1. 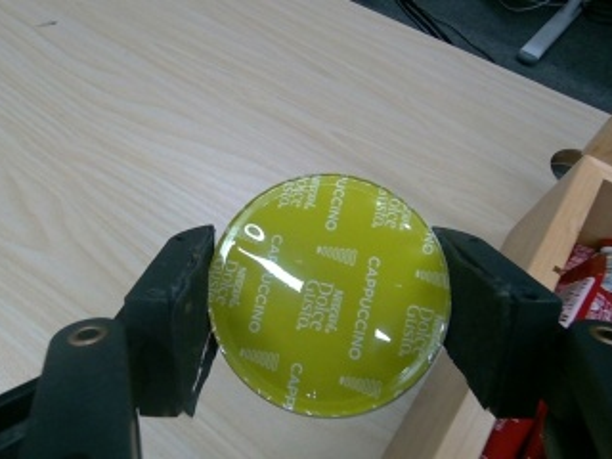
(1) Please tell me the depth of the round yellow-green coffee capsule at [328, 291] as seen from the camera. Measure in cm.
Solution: 8.3cm
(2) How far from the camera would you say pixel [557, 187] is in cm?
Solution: 22.9cm
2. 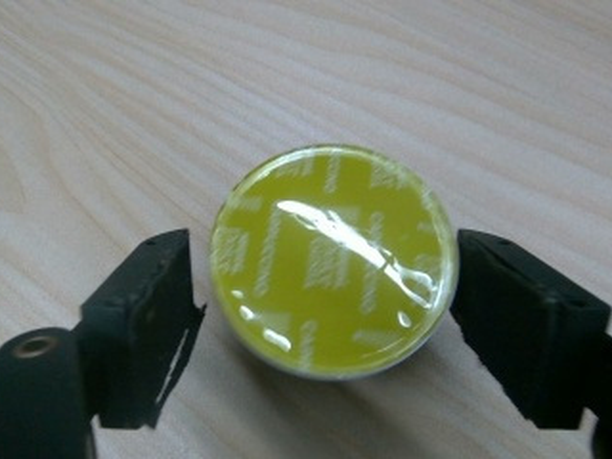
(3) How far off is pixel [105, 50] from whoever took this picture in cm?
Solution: 15.9cm
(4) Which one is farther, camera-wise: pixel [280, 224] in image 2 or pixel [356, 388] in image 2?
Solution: pixel [356, 388] in image 2
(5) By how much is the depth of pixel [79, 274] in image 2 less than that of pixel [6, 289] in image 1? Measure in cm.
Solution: 9.6cm
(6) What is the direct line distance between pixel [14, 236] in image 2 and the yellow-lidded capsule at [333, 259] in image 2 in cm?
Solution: 11.5cm
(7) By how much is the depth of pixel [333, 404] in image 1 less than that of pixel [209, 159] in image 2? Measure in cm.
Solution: 6.0cm
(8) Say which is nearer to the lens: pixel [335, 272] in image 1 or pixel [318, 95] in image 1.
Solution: pixel [335, 272] in image 1
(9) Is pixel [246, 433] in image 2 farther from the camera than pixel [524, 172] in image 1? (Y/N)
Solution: N
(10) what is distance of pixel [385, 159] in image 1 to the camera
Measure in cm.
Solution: 30.2cm
